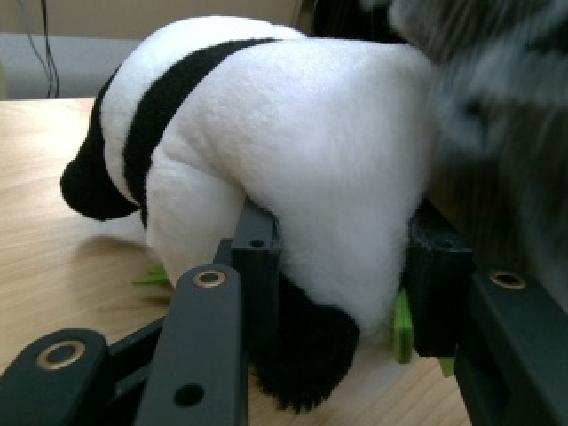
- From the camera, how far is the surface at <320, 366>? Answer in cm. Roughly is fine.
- The camera is 9 cm from the surface at <320, 366>.
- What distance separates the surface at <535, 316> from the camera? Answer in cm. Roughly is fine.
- The surface at <535, 316> sits about 6 cm away.
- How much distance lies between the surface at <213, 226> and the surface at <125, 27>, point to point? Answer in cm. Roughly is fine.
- About 156 cm.
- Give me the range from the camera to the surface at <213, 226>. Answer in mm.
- Roughly 102 mm from the viewpoint.
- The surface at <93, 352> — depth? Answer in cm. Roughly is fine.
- Its depth is about 6 cm.
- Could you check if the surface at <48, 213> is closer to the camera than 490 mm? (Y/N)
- Y.
